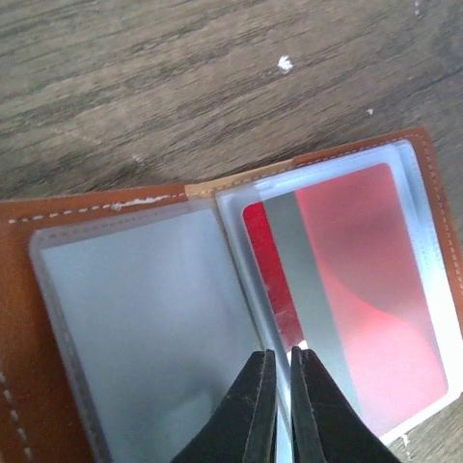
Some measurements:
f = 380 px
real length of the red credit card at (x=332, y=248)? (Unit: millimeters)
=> 85 mm.
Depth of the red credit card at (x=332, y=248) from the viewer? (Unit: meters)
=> 0.117 m.
